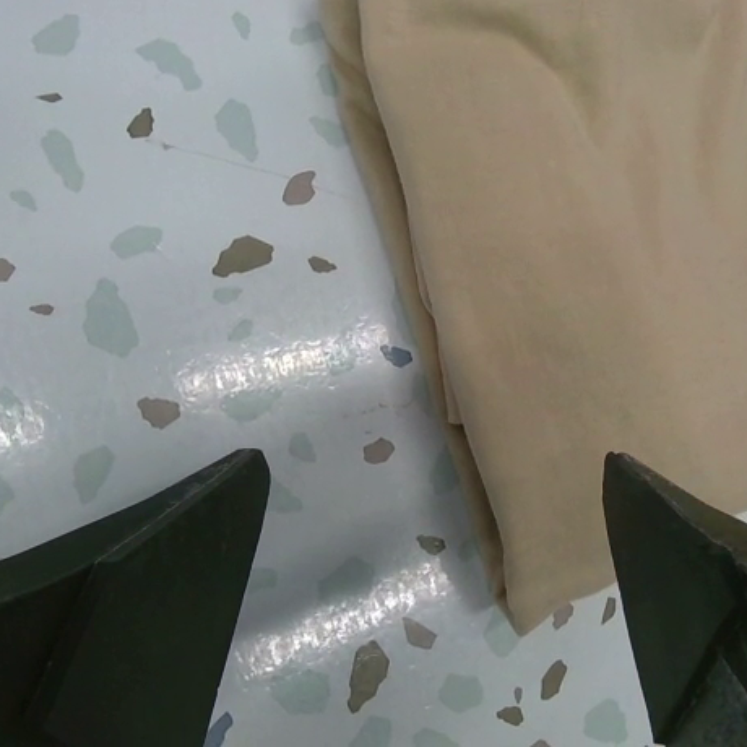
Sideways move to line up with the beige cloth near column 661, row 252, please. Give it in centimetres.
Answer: Probably 7.9 cm to the right.
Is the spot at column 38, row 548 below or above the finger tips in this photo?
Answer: In the photo, the spot at column 38, row 548 is below the finger tips.
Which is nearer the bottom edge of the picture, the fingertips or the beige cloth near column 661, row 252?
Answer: The fingertips are closer to the bottom edge than the beige cloth near column 661, row 252.
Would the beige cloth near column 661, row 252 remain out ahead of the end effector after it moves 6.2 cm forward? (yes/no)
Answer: yes
